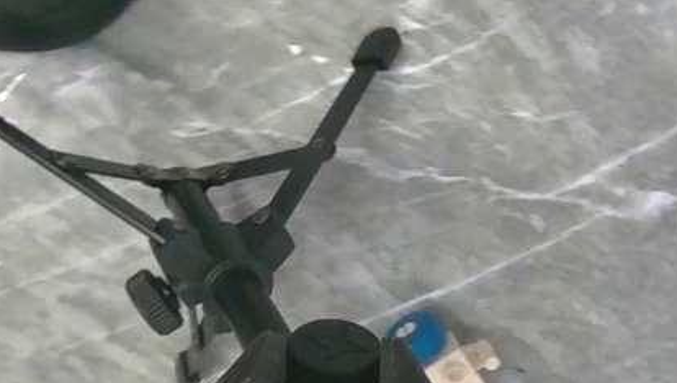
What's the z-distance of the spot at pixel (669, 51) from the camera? 30.7 cm
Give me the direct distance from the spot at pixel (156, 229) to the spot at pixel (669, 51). 22.7 cm
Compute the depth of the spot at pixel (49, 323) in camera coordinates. 31.9 cm
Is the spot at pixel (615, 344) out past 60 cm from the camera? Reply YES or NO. NO
